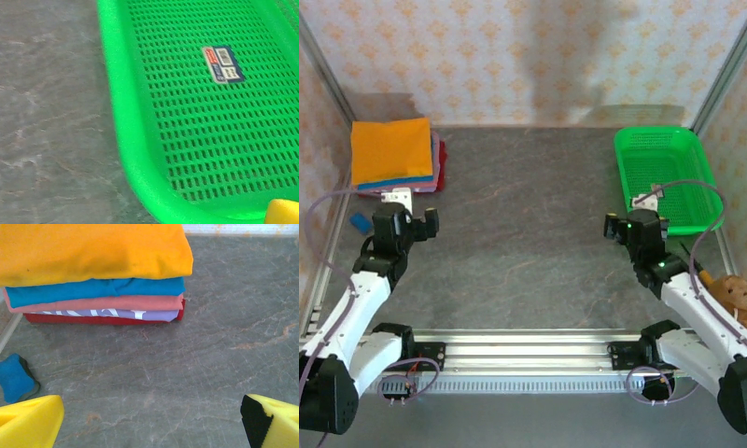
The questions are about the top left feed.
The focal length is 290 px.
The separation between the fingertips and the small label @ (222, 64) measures 26.5 centimeters.
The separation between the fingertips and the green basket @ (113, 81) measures 10.3 centimeters.
